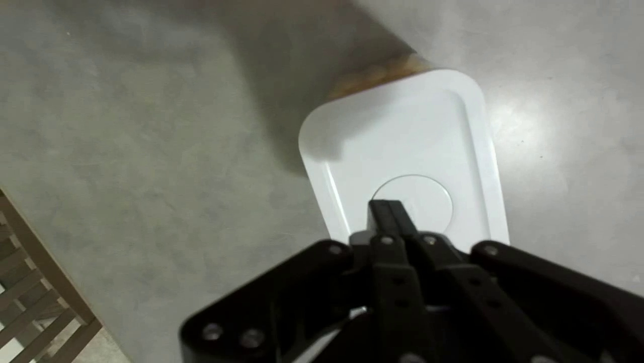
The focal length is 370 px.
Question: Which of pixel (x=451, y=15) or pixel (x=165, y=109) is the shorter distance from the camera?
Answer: Pixel (x=451, y=15)

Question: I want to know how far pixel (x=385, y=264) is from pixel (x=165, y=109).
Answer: 0.355 m

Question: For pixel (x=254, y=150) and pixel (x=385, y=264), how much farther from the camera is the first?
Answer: 0.294 m

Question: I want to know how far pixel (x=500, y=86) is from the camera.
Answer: 0.345 m

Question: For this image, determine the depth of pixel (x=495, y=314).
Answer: 0.085 m

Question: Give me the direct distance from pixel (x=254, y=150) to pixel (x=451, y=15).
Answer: 0.230 m

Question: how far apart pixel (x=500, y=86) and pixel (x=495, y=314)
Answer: 0.313 m

